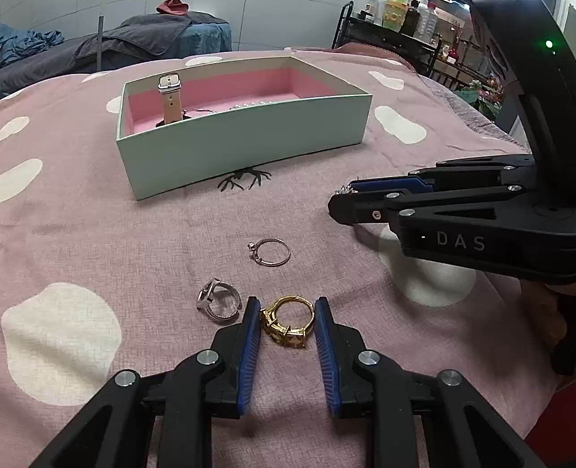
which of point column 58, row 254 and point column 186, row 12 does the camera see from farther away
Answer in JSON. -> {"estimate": "point column 186, row 12"}
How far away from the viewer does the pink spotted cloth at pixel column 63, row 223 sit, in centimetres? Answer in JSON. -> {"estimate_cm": 13.5}
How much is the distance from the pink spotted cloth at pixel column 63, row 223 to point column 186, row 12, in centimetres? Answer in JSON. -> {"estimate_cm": 99.0}
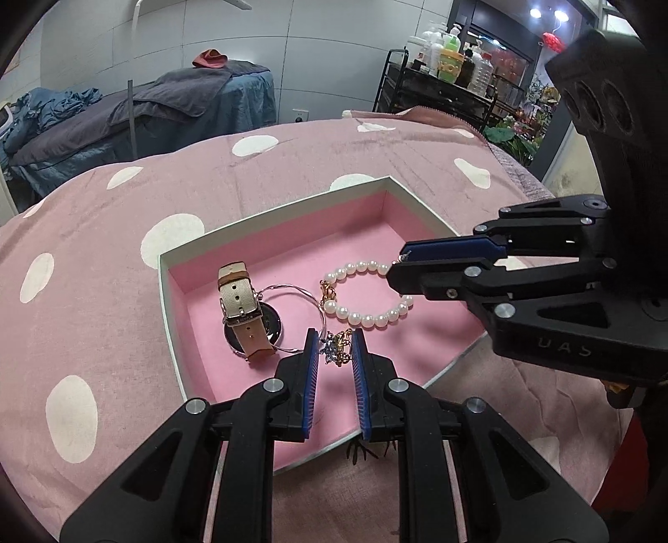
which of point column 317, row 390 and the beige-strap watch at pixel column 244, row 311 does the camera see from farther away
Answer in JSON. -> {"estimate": "point column 317, row 390"}
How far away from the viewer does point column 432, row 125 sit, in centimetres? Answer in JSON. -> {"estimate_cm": 45.0}
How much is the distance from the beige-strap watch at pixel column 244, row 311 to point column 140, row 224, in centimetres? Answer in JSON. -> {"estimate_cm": 19.3}
